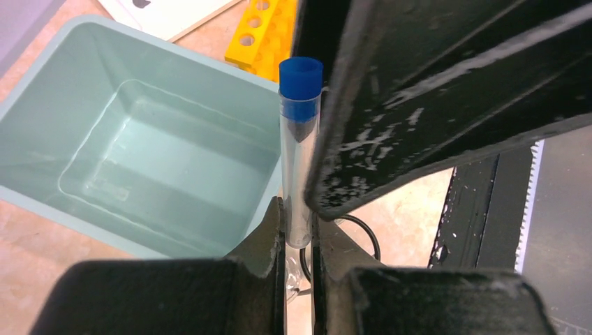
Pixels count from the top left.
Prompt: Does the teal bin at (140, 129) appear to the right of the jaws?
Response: No

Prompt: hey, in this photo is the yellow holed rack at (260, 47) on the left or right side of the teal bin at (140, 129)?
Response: right

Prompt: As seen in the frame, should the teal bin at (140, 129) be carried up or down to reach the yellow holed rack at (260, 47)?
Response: up

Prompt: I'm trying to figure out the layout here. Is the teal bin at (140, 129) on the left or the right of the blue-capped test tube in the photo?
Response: left

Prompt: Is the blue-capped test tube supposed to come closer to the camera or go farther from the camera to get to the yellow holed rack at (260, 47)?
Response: farther

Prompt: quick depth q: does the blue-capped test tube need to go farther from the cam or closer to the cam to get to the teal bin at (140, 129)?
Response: farther

